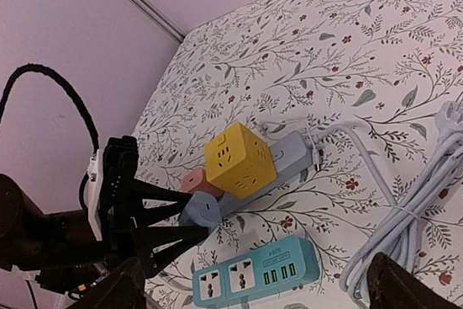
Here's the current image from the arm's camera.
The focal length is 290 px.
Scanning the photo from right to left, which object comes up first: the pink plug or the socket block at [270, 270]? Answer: the socket block
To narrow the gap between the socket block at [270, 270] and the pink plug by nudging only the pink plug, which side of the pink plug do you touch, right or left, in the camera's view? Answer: left
